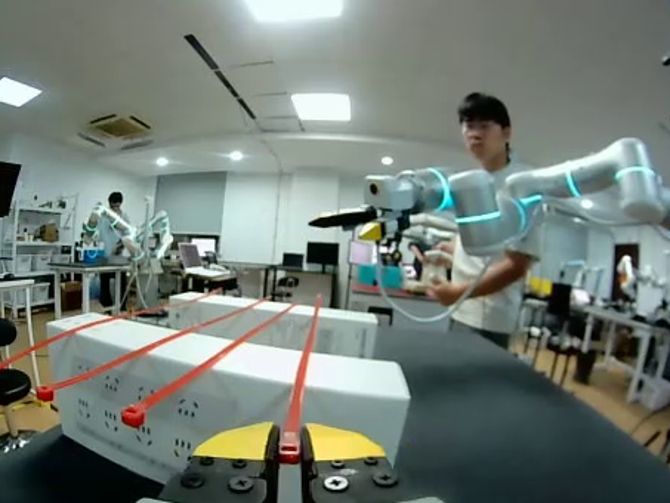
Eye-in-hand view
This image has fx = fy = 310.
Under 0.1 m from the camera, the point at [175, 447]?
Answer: No.
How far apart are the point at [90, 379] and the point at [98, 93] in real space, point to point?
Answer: 3.630 m.
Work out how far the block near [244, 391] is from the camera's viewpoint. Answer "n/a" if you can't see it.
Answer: 0.156 m.
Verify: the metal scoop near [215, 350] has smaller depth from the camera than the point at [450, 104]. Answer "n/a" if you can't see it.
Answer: n/a
